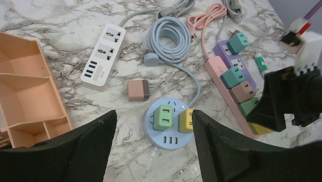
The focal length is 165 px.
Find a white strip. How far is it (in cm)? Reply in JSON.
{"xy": [103, 55], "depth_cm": 34.8}
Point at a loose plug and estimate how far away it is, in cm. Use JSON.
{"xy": [137, 90], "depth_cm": 34.6}
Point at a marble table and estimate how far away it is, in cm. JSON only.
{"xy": [57, 22], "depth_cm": 37.7}
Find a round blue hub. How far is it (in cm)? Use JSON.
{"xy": [167, 143], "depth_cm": 32.2}
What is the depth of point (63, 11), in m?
0.391
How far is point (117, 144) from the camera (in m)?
0.323
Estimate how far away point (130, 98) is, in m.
0.344
